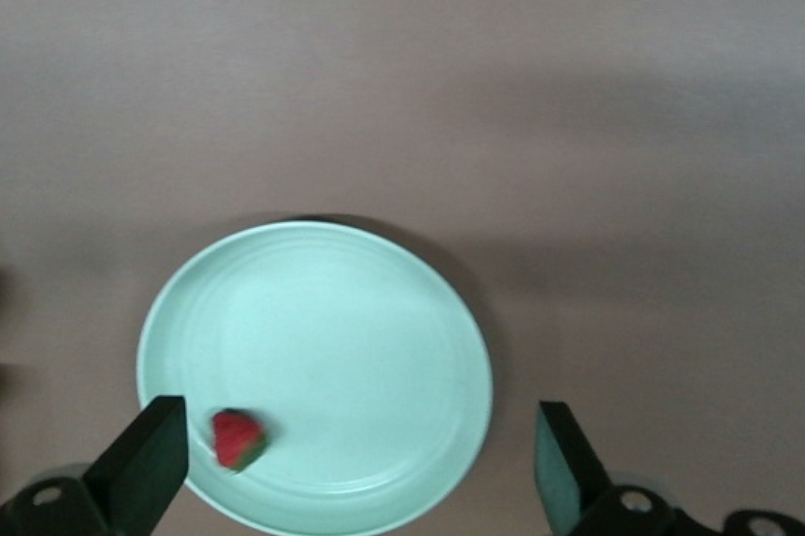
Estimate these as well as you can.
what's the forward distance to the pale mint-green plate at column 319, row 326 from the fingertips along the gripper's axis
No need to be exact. 18 cm along the approach axis.
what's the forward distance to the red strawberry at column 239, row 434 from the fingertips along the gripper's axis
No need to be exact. 17 cm along the approach axis.
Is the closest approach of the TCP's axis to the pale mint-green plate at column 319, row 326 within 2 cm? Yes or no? No.
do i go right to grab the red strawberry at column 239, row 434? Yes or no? No.
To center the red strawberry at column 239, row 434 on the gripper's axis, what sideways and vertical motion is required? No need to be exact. You'd move 8 cm left and 8 cm down.
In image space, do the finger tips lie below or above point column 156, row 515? In the camera image, the finger tips are above point column 156, row 515.
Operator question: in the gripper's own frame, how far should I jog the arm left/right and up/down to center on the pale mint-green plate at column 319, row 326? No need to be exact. Shift 4 cm left and 2 cm down.
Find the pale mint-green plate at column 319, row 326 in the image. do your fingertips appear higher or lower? The fingertips are lower in the image.
